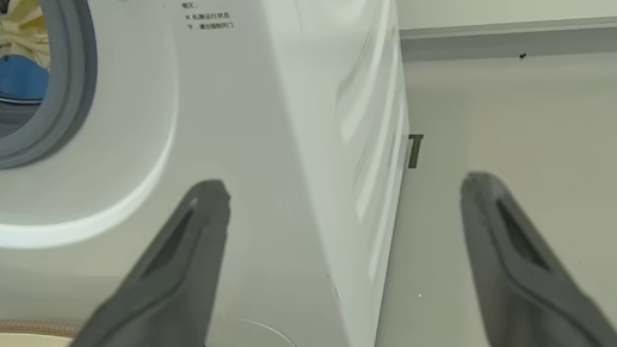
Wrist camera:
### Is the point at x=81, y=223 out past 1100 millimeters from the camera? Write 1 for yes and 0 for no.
0

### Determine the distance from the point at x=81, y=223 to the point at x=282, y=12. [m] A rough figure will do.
approx. 0.29 meters

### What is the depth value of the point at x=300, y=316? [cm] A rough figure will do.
approx. 53 centimeters

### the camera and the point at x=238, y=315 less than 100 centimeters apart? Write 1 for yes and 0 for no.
1

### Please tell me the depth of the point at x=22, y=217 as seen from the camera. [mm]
approx. 551 millimeters

